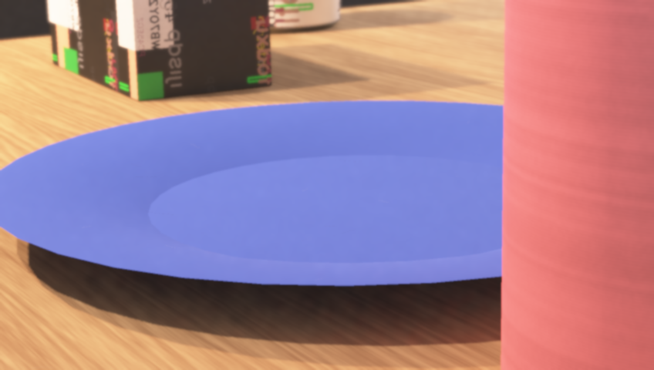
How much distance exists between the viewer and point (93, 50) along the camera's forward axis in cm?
64.8

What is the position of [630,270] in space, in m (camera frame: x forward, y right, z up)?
(0.233, 0.052, -0.015)

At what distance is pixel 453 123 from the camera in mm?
487

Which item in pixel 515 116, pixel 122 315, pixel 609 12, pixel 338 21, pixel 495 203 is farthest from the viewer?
pixel 338 21

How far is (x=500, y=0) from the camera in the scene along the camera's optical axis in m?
0.951

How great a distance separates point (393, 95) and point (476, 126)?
0.416 feet

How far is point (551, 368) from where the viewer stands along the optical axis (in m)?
0.250

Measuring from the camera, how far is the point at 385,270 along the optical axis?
318mm

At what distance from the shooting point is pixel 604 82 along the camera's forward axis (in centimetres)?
22.9

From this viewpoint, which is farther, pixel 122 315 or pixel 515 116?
pixel 122 315

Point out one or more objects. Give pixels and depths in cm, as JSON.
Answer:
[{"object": "plate", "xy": [275, 193], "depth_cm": 42.4}]

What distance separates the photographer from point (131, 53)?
60.2 cm

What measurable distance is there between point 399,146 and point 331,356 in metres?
0.186

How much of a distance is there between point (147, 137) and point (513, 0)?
242 millimetres

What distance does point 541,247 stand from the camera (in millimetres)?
248

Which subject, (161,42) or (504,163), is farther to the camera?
(161,42)

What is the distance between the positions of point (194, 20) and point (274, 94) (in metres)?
0.049

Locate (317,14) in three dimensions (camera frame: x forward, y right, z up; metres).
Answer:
(0.809, -0.006, 0.102)
